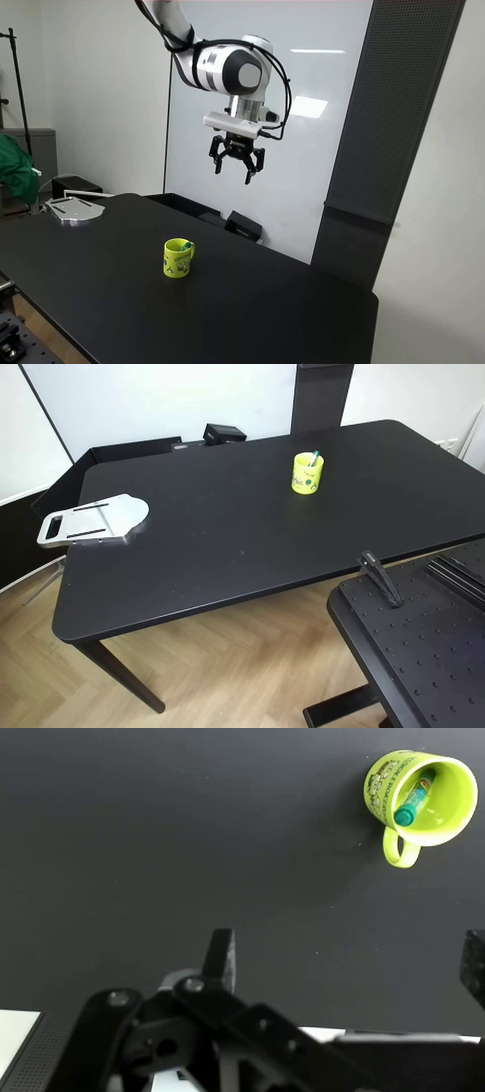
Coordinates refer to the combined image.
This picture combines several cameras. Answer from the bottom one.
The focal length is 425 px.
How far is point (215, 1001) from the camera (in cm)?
10.9
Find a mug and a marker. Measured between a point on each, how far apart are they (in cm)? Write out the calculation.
Mug: at (384, 787), depth ≈ 42.8 cm
Marker: at (419, 794), depth ≈ 42.2 cm
Gap across the image ≈ 3.4 cm
Depth gap = 42.8 - 42.2 = 0.6 cm
Total distance = √(gap across the image² + depth gap²) = √(3.4² + 0.6²) = 3.5 cm
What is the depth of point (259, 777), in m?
0.477
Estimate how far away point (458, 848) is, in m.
0.538
